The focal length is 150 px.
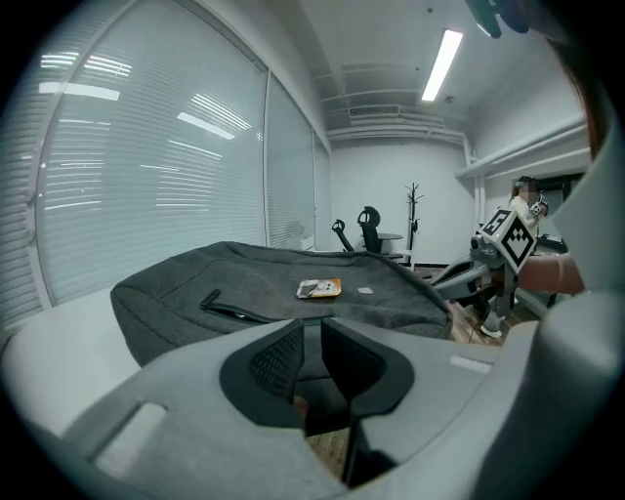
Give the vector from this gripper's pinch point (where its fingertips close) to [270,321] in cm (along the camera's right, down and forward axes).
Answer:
(-5.7, 3.4, 5.0)

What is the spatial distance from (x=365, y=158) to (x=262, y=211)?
276.1 centimetres

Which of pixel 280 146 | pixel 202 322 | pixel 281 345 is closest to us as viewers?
pixel 281 345

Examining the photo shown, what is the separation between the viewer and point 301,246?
146.3 cm

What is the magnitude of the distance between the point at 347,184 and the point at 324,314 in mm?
3132

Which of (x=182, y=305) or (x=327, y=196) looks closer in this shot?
(x=182, y=305)

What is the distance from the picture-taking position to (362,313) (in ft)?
0.556

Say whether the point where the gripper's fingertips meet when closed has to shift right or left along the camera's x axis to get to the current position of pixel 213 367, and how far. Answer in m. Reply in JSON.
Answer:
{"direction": "left", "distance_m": 0.050}

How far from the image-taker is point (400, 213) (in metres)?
2.661

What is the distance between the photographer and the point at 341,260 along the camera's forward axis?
1.140 ft

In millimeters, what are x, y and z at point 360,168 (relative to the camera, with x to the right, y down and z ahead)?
(1018, -1639, 2748)

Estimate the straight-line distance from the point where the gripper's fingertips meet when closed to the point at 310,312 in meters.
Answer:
0.081

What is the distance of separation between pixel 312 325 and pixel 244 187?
2.885ft

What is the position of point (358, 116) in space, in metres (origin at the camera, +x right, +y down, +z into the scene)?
(0.871, -2.414, 2.112)

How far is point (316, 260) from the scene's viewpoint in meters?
0.346

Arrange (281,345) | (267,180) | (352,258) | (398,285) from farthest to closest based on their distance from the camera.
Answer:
1. (267,180)
2. (352,258)
3. (398,285)
4. (281,345)

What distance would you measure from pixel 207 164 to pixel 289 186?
2.734ft

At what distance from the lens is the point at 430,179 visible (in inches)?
92.71

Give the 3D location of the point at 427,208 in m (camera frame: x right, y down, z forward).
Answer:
(2.327, -0.791, 2.472)

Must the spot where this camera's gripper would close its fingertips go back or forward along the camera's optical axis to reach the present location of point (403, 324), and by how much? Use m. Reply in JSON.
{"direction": "forward", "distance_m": 0.028}

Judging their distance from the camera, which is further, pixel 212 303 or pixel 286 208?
pixel 286 208

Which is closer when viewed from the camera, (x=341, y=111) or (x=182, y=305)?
(x=182, y=305)

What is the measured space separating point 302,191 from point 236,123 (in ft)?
3.247

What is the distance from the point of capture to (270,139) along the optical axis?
3.167 ft

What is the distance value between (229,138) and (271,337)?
957 mm

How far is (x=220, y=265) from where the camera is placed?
240 mm

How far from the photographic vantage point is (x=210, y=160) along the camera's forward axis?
0.561m
